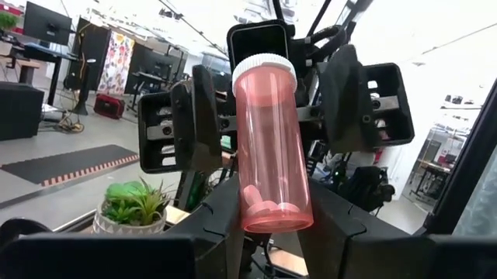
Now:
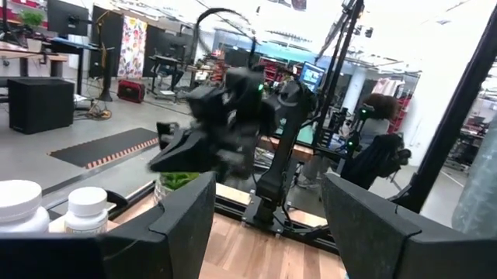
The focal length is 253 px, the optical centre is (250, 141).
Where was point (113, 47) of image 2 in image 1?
[94, 60]
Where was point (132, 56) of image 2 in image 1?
[115, 72]
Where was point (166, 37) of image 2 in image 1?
[152, 55]
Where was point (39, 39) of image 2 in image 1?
[11, 42]
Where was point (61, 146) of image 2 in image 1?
[18, 158]
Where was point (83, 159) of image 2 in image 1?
[40, 175]
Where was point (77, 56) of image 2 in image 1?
[53, 65]
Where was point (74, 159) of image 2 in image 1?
[30, 174]
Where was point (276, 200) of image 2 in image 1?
[258, 240]
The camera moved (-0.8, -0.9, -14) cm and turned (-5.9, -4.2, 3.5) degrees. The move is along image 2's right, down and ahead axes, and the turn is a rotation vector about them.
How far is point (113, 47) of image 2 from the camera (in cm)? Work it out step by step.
In image 1: (94, 60)
Lens distortion: small
With the camera's turn undone = (94, 60) rotated by (5.9, 4.2, -3.5) degrees = (108, 44)
Disparity in x = 108 - 113 = -5 px, too small to triangulate
Depth ~ 442.6 cm
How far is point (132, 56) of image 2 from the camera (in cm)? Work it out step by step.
In image 1: (115, 72)
Lens distortion: small
With the camera's turn undone = (115, 72) rotated by (5.9, 4.2, -3.5) degrees = (129, 54)
Disparity in x = 129 - 132 = -3 px, too small to triangulate
Depth ~ 513.8 cm
